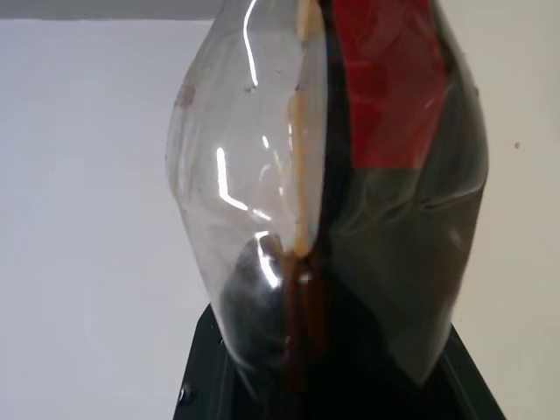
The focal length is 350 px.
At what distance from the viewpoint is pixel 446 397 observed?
0.216ft

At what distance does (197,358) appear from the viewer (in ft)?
0.22

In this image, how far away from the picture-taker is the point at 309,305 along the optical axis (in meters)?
0.06

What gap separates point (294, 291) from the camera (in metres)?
0.05

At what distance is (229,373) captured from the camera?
0.07 metres
